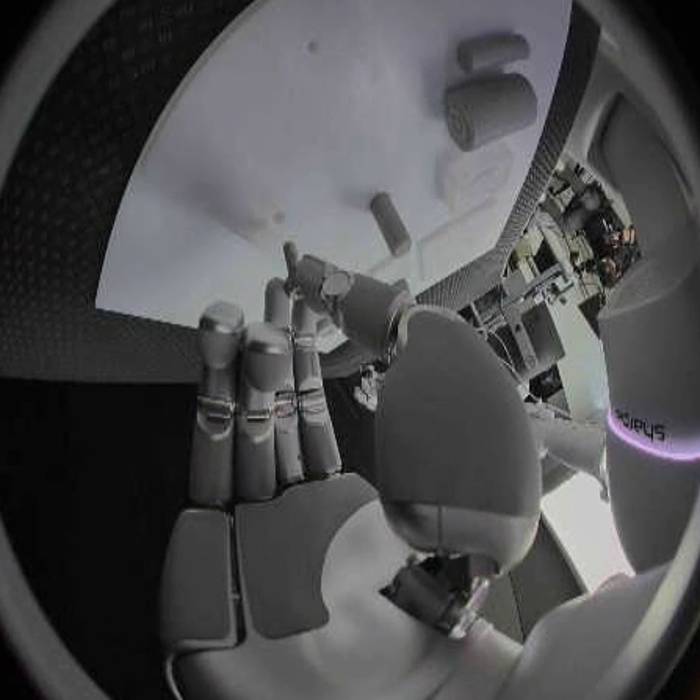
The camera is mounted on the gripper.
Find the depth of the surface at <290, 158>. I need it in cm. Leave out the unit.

9.9

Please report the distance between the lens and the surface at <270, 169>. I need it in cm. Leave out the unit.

9.9

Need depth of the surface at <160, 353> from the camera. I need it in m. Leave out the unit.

0.189

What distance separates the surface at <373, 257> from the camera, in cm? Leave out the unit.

22.3

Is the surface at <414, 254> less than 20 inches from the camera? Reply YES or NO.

YES.

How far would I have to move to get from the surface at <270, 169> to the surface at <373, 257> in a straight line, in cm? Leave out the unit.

14.3

